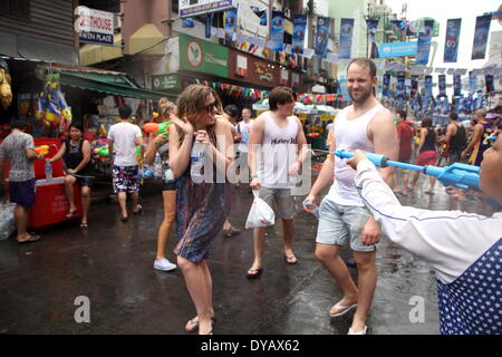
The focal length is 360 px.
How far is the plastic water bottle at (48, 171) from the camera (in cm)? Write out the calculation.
Opposite edges: (47, 158), (49, 180)
Actual size ≈ 35.0 cm
Size in the image = √((49 − 47)² + (180 − 158)²) = 22 px
Depth = focal length × actual size ÷ size in the image = 360 × 35.0 ÷ 22 = 572.7 cm
